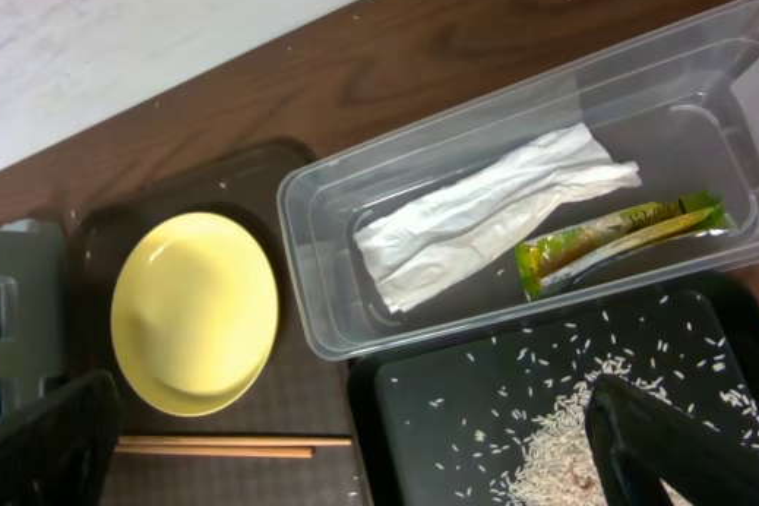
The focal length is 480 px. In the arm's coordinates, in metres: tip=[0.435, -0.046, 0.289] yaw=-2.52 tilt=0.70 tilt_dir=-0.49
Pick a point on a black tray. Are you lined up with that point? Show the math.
Black tray: pixel (411, 430)
Going straight down, the gripper lands at: (479, 354)
Gap right in the picture ≈ -0.054 m
Gap up in the picture ≈ -0.060 m
Picture right, in the arm's axes = (cos(yaw), sin(yaw)) = (cos(-2.52), sin(-2.52)) = (-0.813, -0.582)
Picture up, in the arm's axes = (-sin(yaw), cos(yaw)) = (0.582, -0.813)
Move = gap right × picture right + gap up × picture up = -0.054 × (-0.813, -0.582) + (-0.060) × (0.582, -0.813) = (0.009, 0.080) m
Goal = tip + move = (0.435, -0.046) + (0.009, 0.080) = (0.444, 0.034) m
Distance to move = √(0.009² + 0.080²) = 0.081 m
Lined up (within 0.02 m)? 0.081 ≥ 0.02, so no
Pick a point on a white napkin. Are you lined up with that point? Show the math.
White napkin: pixel (427, 244)
Going straight down, the gripper lands at: (479, 354)
Gap right in the picture ≈ -0.035 m
Gap up in the picture ≈ 0.084 m
Picture right, in the arm's axes = (cos(yaw), sin(yaw)) = (cos(-2.52), sin(-2.52)) = (-0.813, -0.582)
Picture up, in the arm's axes = (-sin(yaw), cos(yaw)) = (0.582, -0.813)
Move = gap right × picture right + gap up × picture up = -0.035 × (-0.813, -0.582) + 0.084 × (0.582, -0.813) = (0.077, -0.048) m
Goal = tip + move = (0.435, -0.046) + (0.077, -0.048) = (0.512, -0.094) m
Distance to move = √(0.077² + (-0.048)²) = 0.091 m
Lined up (within 0.02 m)? 0.091 ≥ 0.02, so no
